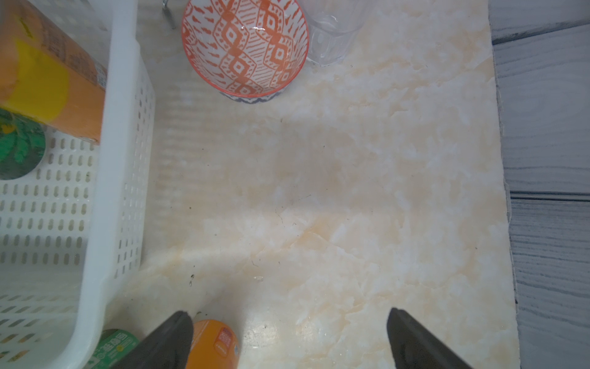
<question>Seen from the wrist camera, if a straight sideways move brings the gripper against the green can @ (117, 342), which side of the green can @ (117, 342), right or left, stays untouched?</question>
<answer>Left</answer>
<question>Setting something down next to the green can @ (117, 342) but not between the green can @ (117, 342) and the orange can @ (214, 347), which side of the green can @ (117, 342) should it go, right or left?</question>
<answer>Left</answer>
